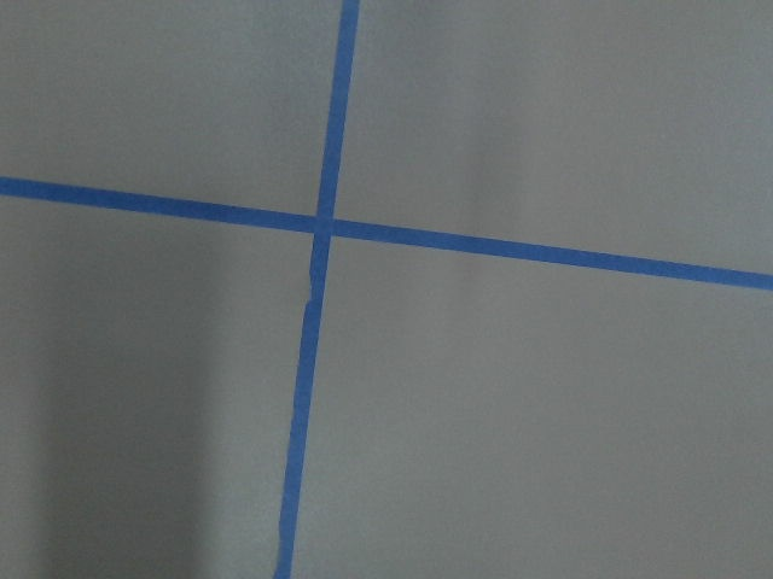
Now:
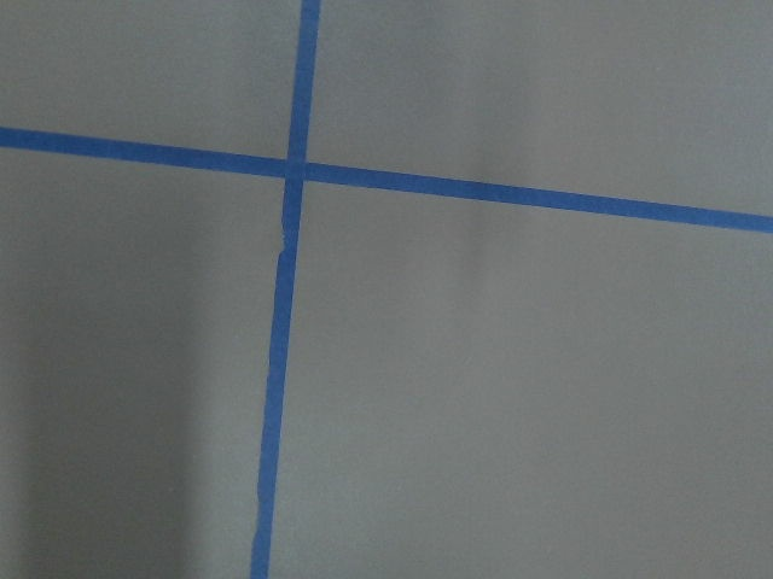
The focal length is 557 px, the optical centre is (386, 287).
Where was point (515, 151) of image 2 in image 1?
[527, 210]
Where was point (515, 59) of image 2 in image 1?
[529, 126]
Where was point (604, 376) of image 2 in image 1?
[610, 424]
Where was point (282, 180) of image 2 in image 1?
[310, 235]
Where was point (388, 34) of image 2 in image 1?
[412, 102]
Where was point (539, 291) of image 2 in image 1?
[548, 342]
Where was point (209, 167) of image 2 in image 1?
[244, 222]
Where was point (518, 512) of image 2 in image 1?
[526, 553]
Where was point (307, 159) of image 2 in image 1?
[334, 217]
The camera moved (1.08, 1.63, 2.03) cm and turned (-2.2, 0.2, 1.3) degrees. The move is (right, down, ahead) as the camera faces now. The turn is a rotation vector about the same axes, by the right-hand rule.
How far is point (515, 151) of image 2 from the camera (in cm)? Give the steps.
Match in image 1: (527, 210)
Lens distortion: small
Corrected for the turn = (527, 210) rotated by (2.2, -0.2, -1.3) degrees = (524, 185)
Parallax in y = 185 - 151 = 34 px
Pixels from centre = 185 - 287 = -102 px
Depth = (focal length * move down - pixels from centre * move ahead) / parallax = (557 * 1.63 - (-102) * 2.03) / 34 = (907.91 - (-207.06)) / 34 = 1114.97 / 34 = 32.8 cm
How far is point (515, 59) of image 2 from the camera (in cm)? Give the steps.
Match in image 1: (529, 126)
Lens distortion: small
Corrected for the turn = (529, 126) rotated by (2.2, -0.2, -1.3) degrees = (525, 99)
Parallax in y = 99 - 59 = 40 px
Pixels from centre = 99 - 287 = -188 px
Depth = (focal length * move down - pixels from centre * move ahead) / parallax = (557 * 1.63 - (-188) * 2.03) / 40 = (907.91 - (-381.64)) / 40 = 1289.55 / 40 = 32.2 cm
